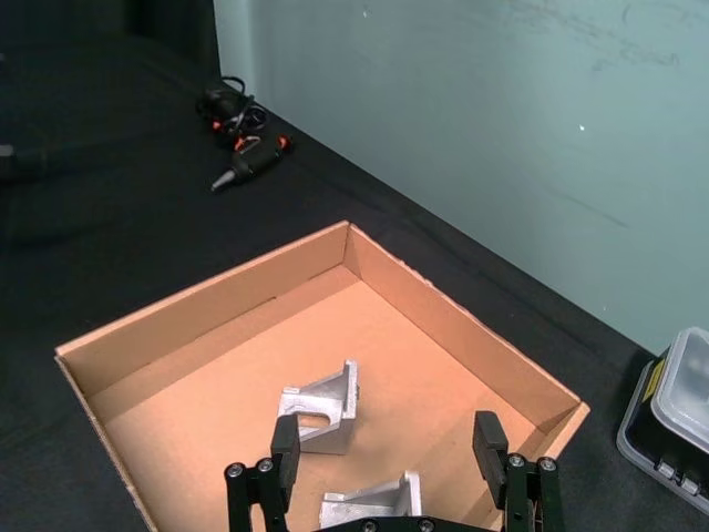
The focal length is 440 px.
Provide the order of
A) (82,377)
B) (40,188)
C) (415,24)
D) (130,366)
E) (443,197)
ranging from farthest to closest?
(443,197)
(415,24)
(40,188)
(130,366)
(82,377)

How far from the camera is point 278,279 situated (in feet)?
1.004

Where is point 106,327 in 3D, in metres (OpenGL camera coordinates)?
(-0.131, -0.032, -0.230)

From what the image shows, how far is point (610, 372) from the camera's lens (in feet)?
1.026

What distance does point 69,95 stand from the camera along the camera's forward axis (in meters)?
0.500

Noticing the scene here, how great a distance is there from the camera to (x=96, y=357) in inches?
9.07

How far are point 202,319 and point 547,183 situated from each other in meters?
0.529

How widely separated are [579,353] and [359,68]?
64.6 centimetres

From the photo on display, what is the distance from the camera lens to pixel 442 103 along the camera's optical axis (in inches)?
27.14

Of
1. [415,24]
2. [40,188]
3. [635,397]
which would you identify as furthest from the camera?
[415,24]

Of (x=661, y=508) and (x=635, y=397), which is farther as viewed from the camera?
(x=635, y=397)

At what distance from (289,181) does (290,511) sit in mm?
304

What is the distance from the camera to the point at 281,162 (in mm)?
458

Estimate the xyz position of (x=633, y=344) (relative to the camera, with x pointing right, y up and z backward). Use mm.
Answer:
(218, -60, -337)

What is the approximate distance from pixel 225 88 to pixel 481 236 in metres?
0.469

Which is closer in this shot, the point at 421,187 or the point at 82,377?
the point at 82,377

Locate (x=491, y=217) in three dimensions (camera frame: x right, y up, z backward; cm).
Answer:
(22.4, 8.0, -71.1)

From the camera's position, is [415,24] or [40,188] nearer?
[40,188]

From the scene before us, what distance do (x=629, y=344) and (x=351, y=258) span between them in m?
0.226

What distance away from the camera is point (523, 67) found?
1.893 feet

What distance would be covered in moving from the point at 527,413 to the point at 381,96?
64.3 cm

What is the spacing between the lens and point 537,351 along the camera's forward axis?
0.317 metres

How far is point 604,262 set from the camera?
1.987 feet
